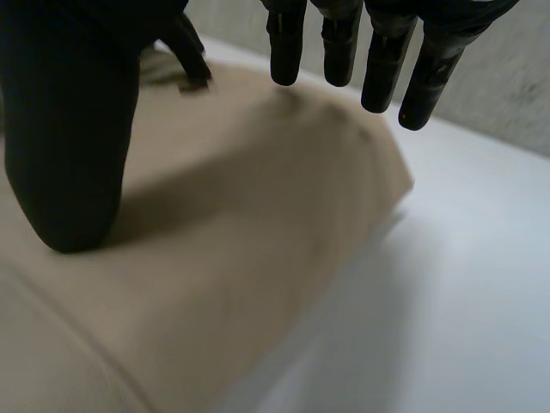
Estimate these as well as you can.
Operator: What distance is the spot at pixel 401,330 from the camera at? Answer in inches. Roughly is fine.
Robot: 6
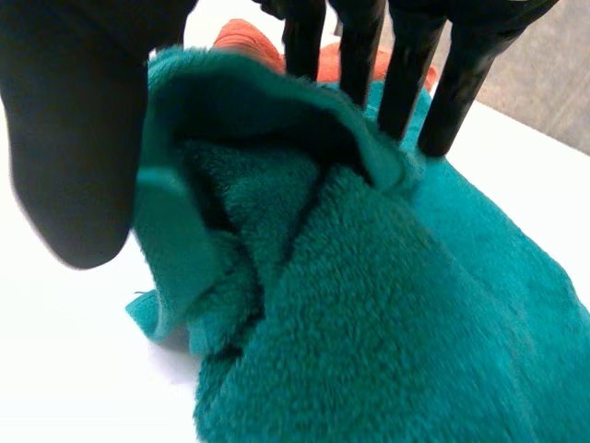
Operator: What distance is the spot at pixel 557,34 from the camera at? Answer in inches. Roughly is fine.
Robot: 23
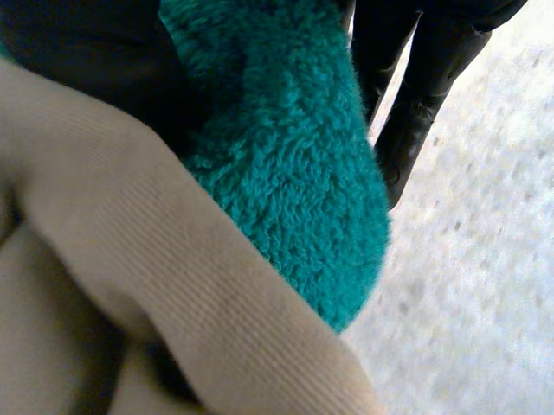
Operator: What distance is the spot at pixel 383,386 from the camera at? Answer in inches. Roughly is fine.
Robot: 17
